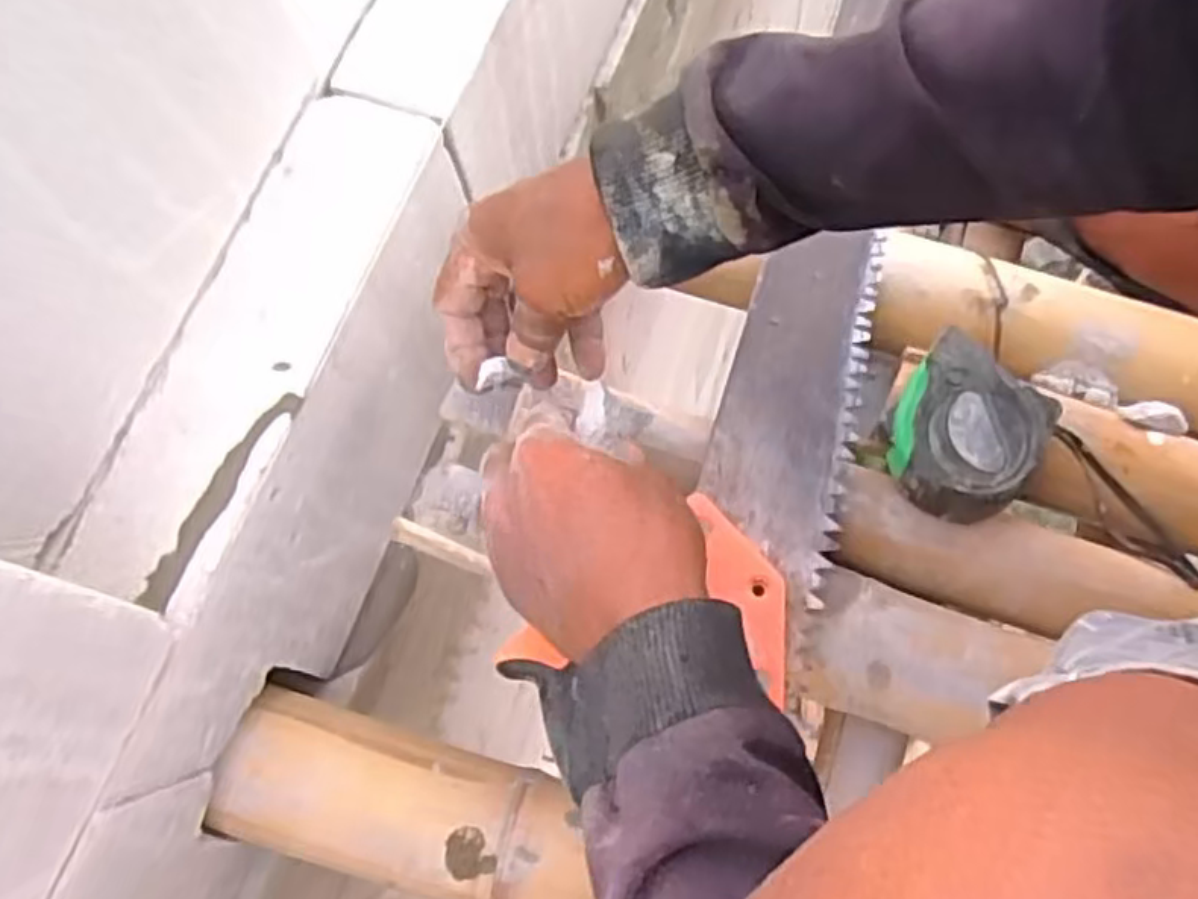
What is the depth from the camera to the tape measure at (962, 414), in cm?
49.4
